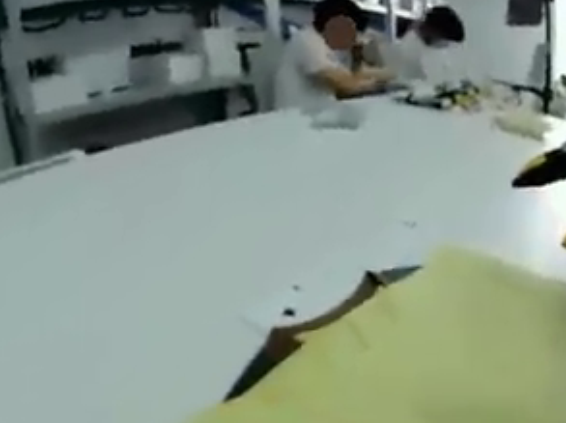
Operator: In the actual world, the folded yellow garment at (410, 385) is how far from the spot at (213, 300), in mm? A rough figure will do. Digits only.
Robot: 176
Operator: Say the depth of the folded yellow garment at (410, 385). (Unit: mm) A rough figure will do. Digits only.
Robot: 251
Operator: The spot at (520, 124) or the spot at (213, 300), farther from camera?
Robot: spot at (520, 124)
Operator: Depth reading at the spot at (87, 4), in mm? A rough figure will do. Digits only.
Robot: 2064
